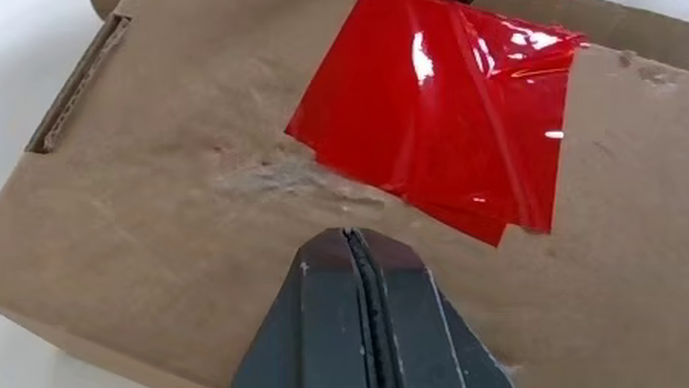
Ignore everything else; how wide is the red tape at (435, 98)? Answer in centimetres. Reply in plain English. The red tape at (435, 98) has a width of 4.8 cm.
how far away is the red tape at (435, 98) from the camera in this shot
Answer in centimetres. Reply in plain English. The red tape at (435, 98) sits 11.5 cm from the camera.
